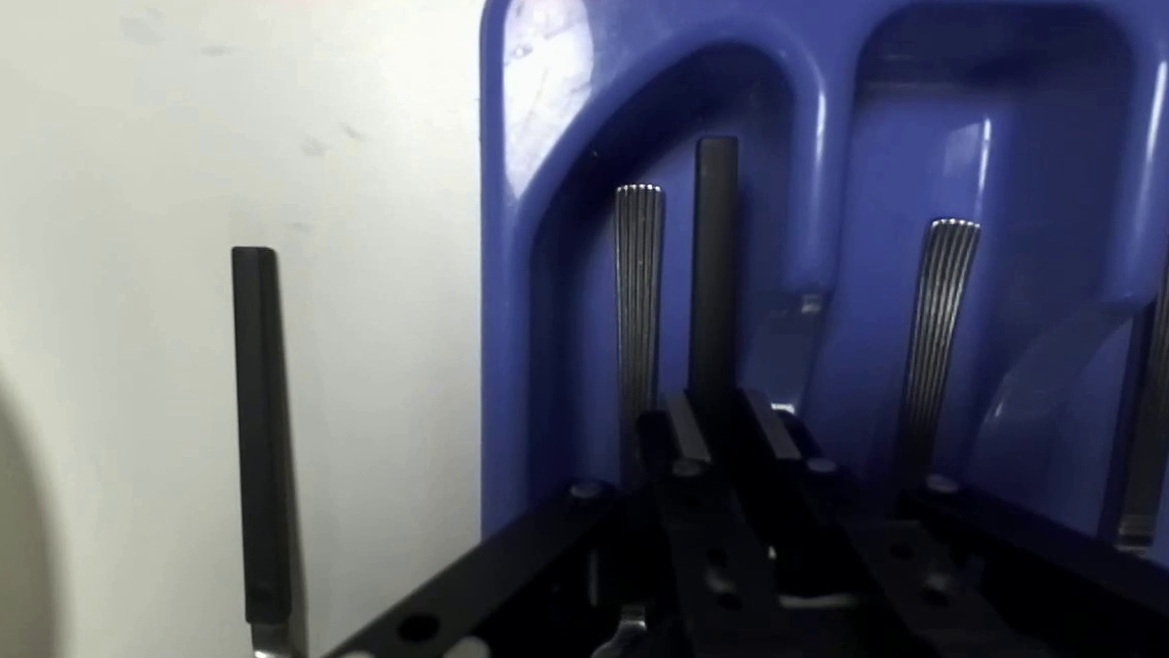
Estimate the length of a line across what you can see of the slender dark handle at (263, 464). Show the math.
Actual size ~ 11.4 cm
Edge pixels: (256, 247), (269, 623)
Apparent size = sqrt((269 - 256)**2 + (623 - 247)**2) = 376 px
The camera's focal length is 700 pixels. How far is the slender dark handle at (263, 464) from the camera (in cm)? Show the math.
Depth = focal length * actual size / apparent size = 700 * 11.4 / 376 = 21.2 cm
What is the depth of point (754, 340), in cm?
18.1
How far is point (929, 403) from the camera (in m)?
0.198
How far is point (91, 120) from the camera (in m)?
0.199
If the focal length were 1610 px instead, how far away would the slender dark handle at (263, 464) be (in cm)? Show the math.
Depth = focal length * actual size / apparent size = 1610 * 11.4 / 376 = 48.8 cm
